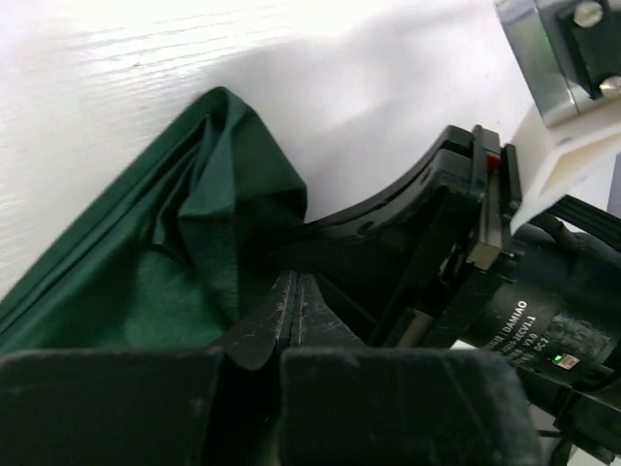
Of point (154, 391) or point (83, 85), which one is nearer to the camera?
point (154, 391)

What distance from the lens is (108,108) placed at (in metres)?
0.154

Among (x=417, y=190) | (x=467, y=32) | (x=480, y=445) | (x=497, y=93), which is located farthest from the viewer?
(x=497, y=93)

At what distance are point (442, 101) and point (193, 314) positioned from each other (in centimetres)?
22.1

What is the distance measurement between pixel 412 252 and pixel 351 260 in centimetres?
3.3

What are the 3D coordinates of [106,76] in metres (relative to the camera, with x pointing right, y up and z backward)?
(-0.083, 0.065, -0.150)

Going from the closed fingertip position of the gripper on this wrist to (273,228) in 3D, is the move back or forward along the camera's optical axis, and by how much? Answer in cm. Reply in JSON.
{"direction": "forward", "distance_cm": 4.9}

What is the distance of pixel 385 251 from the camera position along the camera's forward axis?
15.5 centimetres

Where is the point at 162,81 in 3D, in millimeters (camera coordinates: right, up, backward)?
(-65, 68, -162)

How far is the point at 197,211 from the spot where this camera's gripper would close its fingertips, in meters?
0.049

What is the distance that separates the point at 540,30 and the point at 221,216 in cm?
11.9

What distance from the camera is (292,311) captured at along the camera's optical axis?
0.332ft

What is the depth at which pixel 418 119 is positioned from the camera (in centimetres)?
26.2

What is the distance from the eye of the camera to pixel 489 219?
0.118 meters

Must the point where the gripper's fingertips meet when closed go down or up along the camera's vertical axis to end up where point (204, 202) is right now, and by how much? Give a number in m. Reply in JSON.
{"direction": "up", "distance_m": 0.031}

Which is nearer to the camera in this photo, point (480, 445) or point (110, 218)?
point (480, 445)

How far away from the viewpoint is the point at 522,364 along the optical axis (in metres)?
0.148

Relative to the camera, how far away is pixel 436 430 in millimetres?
30

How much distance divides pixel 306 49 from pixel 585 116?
13.9 cm

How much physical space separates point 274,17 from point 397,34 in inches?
3.41

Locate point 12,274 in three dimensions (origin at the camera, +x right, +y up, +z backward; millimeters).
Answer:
(-121, -14, -151)

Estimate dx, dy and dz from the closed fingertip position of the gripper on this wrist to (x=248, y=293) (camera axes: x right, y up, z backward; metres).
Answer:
(-0.029, -0.013, -0.054)

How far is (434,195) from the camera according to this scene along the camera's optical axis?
12.5 centimetres

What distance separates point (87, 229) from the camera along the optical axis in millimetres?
162

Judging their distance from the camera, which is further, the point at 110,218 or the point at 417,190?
the point at 110,218

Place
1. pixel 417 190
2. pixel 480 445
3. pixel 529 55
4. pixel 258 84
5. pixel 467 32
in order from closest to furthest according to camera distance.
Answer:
pixel 480 445 < pixel 529 55 < pixel 417 190 < pixel 258 84 < pixel 467 32

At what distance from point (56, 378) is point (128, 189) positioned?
15.0cm
